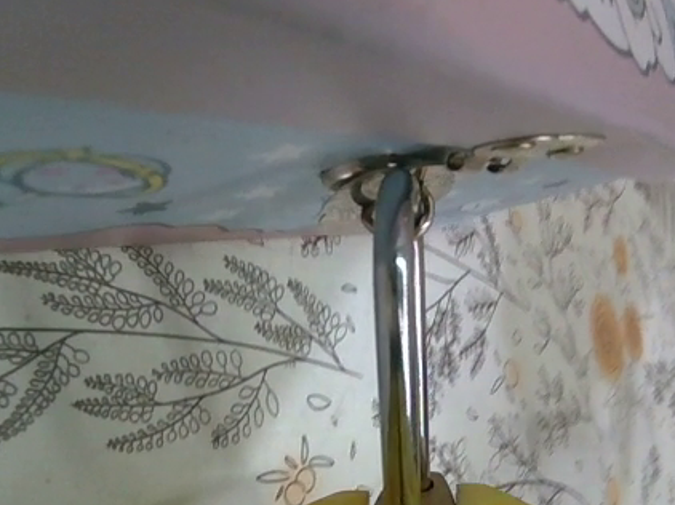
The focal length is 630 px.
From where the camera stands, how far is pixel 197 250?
114 millimetres

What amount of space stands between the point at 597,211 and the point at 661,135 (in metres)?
0.22

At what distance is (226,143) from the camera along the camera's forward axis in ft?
0.20

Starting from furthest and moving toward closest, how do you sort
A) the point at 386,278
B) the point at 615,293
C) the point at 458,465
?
the point at 615,293 > the point at 458,465 > the point at 386,278

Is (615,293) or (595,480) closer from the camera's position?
(595,480)

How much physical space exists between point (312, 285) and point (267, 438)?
0.03m

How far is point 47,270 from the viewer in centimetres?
9.4

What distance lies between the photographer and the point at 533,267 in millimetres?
219

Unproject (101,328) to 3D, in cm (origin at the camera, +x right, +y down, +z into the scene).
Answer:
(-3.6, 1.2, 9.8)

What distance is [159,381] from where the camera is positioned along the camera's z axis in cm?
10.3

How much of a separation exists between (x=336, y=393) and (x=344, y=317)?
0.057ft

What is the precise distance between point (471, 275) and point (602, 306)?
11.5 centimetres

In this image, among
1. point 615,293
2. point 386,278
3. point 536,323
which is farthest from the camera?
point 615,293

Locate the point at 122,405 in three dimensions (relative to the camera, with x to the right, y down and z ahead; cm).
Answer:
(-3.3, 2.3, 9.8)

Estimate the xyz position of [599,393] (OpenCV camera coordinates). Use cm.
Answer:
(10.8, 5.8, 24.5)

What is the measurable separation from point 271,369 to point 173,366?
0.069ft

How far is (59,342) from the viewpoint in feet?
0.30

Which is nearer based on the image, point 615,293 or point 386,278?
point 386,278

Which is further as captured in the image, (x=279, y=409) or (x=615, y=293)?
(x=615, y=293)

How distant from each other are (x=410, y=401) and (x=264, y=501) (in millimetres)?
57

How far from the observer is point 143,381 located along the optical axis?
3.97 inches

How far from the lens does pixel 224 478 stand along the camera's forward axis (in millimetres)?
108

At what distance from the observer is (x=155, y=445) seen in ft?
0.33
